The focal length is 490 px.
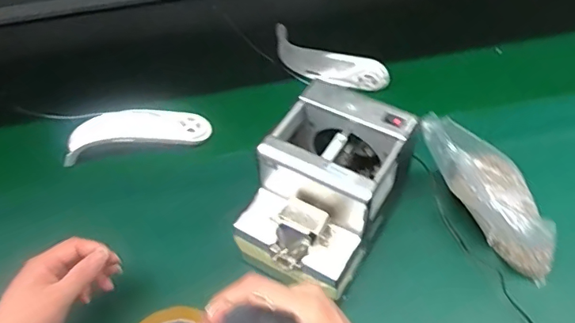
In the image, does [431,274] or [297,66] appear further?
[297,66]

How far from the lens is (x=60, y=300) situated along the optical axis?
45.2 centimetres

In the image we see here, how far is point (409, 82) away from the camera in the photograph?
0.75m

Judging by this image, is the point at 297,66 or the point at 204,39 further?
the point at 204,39

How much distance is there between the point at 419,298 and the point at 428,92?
0.32m

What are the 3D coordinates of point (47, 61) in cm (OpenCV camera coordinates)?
(-84.2, -35.1, 172.3)

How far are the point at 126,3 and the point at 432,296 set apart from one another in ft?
2.49

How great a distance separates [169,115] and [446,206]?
1.283 ft

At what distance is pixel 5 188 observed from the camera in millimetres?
669

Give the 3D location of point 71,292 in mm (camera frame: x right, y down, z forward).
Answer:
(-201, 122, 457)

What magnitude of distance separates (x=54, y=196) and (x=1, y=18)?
467mm

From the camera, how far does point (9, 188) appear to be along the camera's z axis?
2.197ft

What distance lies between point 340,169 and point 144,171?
312mm

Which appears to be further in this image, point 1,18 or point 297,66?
point 1,18

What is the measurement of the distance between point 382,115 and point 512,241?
0.21m

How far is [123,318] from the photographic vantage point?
0.54m

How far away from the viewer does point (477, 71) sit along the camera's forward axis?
0.75 metres

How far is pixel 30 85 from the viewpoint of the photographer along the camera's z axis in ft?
5.76

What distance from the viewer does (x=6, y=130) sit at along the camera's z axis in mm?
735

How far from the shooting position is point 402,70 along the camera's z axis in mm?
769

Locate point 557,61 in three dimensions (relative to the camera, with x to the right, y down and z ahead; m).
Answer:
(0.414, -0.153, 0.752)

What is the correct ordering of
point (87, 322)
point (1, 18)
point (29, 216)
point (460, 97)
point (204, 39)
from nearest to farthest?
point (87, 322) → point (29, 216) → point (460, 97) → point (1, 18) → point (204, 39)

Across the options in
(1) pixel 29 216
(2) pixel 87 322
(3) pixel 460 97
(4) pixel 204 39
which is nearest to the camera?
(2) pixel 87 322
